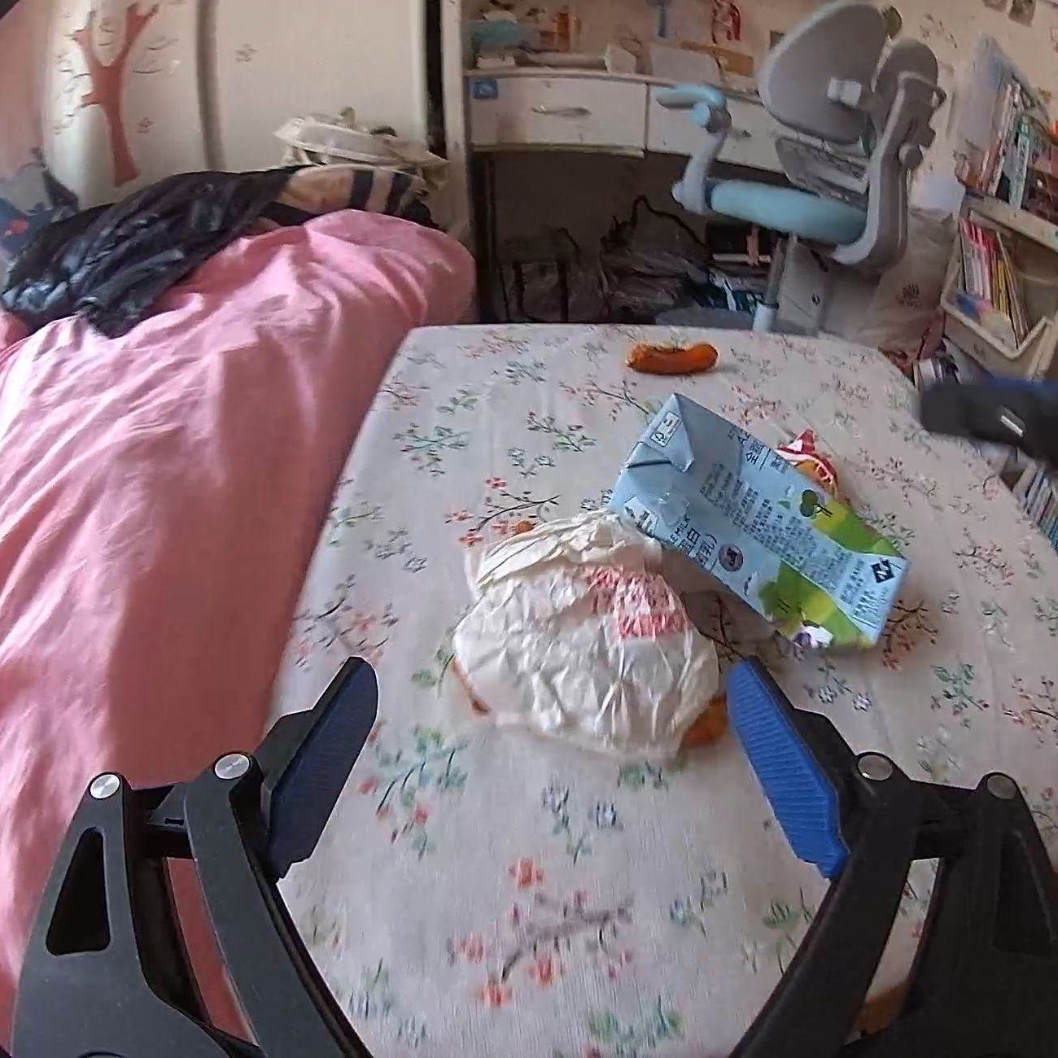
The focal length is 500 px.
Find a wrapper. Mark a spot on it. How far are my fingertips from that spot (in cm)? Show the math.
Where the fingertips would meet: pixel (548, 660), depth ≈ 13.1 cm
Wrapper: pixel (595, 644), depth ≈ 15.6 cm
Ahead = object depth − fingertip depth = 15.6 − 13.1 = 2.5 cm
Right of the fingertips ≈ 1.5 cm
Down from the fingertips ≈ 0.1 cm
Straight-line distance = √(ahead² + right² + down²) = √(2.5² + 1.5² + 0.1²) = 2.9 cm
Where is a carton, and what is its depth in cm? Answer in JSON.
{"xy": [761, 537], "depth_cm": 18.1}
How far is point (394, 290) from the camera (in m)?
0.463
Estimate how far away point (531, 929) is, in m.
0.121
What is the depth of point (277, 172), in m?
0.540
